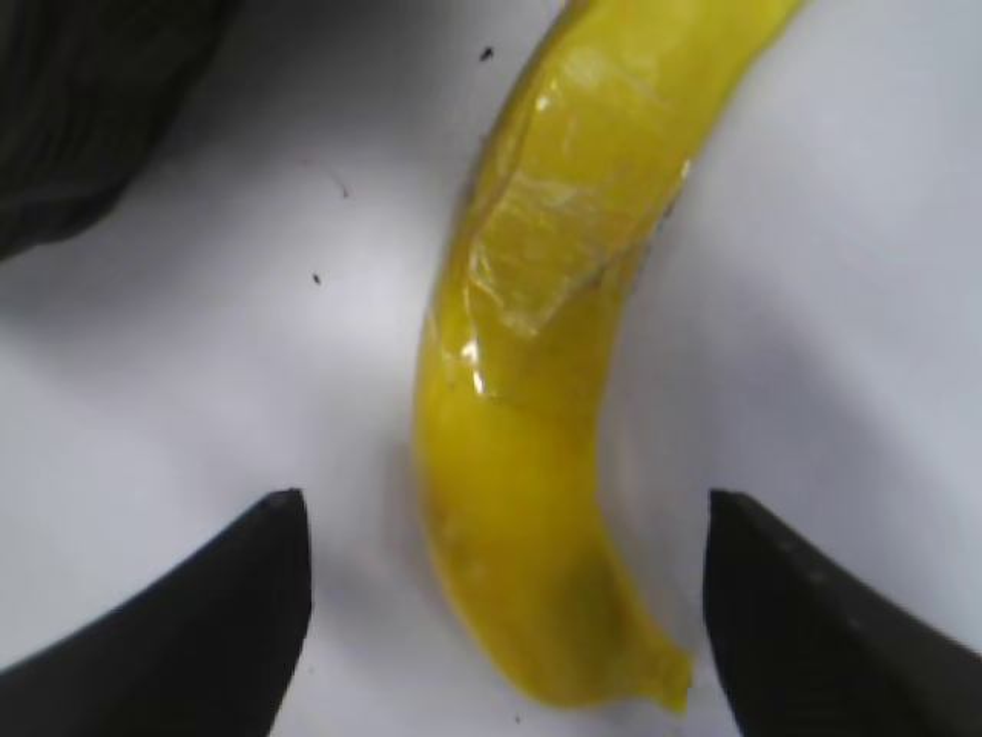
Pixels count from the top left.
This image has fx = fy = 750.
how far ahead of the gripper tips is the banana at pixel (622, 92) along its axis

4.4 centimetres

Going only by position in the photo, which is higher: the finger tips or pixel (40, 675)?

the finger tips

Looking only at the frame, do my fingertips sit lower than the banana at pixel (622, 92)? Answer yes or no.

yes

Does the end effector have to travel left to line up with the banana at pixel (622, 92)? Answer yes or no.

no

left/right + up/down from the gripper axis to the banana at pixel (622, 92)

2.1 centimetres to the right, 6.9 centimetres up

